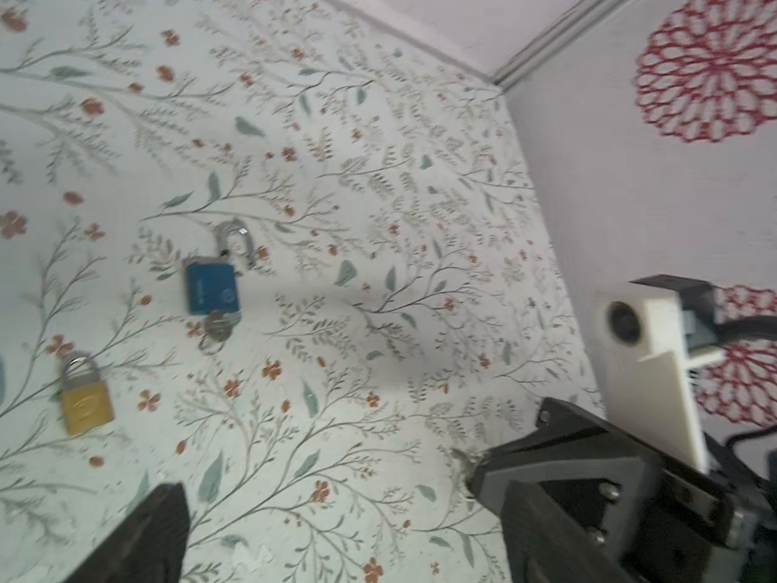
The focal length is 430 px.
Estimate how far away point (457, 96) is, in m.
0.689
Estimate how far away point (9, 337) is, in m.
0.253
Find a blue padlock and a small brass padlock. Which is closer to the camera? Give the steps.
Blue padlock: at (210, 272), depth ≈ 32.5 cm
Small brass padlock: at (86, 396), depth ≈ 25.7 cm
Depths: 25.7 < 32.5
Closer: small brass padlock
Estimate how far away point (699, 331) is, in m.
0.209
